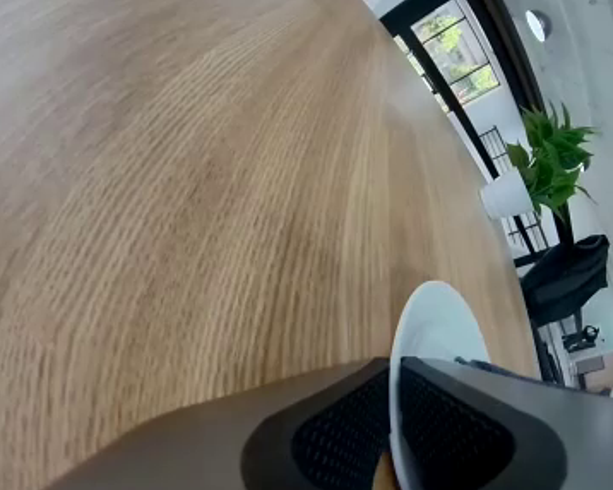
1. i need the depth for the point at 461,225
I'd say 278 mm.
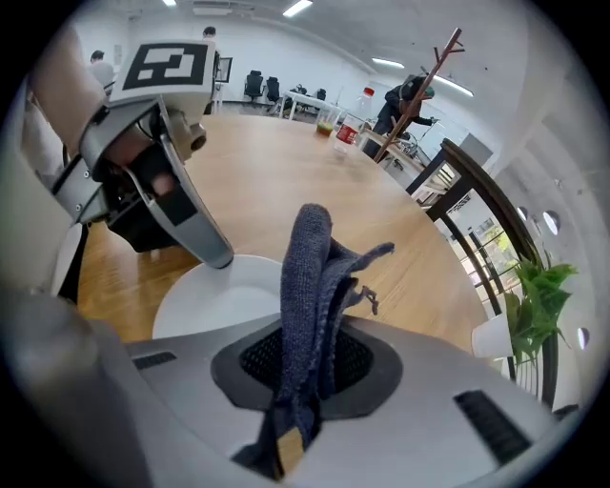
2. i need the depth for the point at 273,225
I'd say 178 mm.
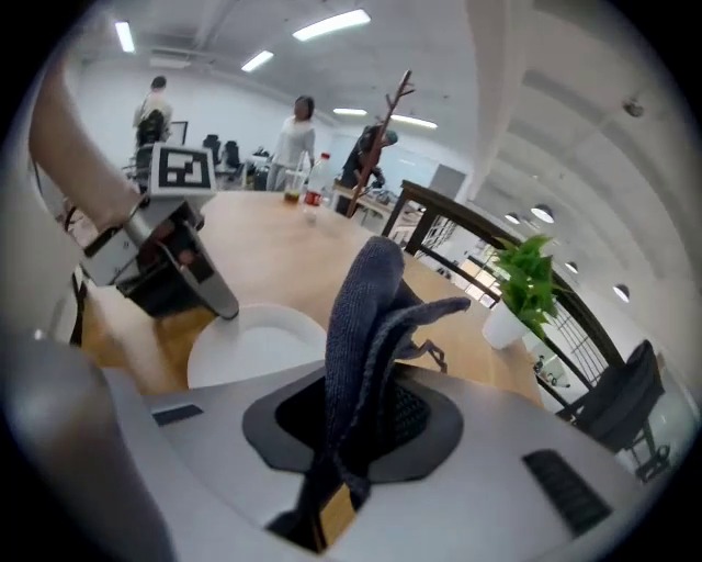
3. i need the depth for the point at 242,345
I'd say 151 mm.
